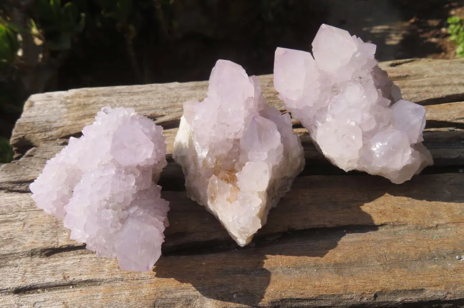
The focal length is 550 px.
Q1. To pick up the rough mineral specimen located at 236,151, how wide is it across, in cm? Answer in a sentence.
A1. Width-wise, the rough mineral specimen located at 236,151 comes in at 6.2 centimetres.

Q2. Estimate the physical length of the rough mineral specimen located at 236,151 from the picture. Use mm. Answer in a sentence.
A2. The estimated length of the rough mineral specimen located at 236,151 is 90 millimetres.

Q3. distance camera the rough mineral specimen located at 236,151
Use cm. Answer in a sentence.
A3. From the lens, the rough mineral specimen located at 236,151 is about 27.2 centimetres away.

